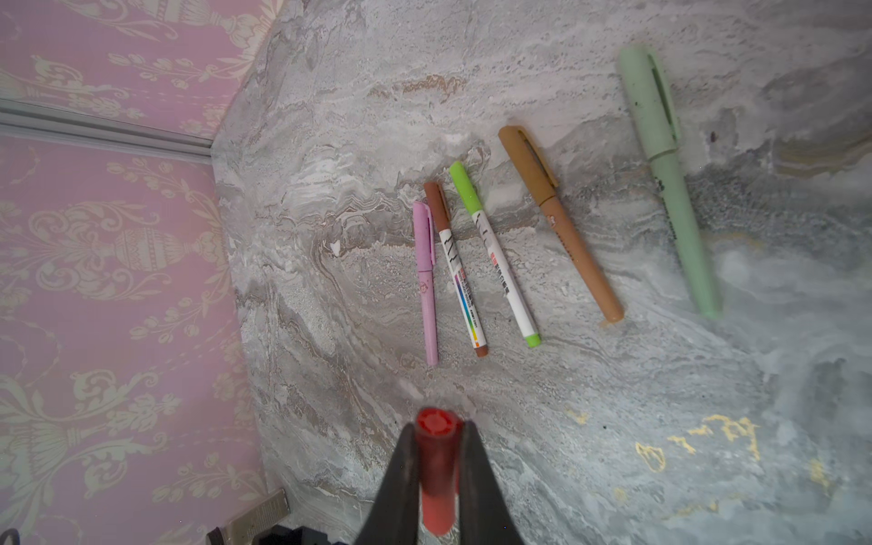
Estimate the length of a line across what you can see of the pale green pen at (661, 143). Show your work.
Physical span ≈ 13.7 cm
Opposite edges: (635, 45), (708, 317)
Apparent span = √((708 - 635)² + (317 - 45)²) = 282 px
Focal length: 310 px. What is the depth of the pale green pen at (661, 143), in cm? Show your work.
Depth = focal length · physical span / apparent span = 310 · 13.7 / 282 = 15.1 cm
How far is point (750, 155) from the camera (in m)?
0.145
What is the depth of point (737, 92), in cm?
14.6
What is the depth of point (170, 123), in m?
0.606
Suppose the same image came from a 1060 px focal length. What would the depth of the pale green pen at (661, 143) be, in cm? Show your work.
Depth = focal length · physical span / apparent span = 1060 · 13.7 / 282 = 51.5 cm
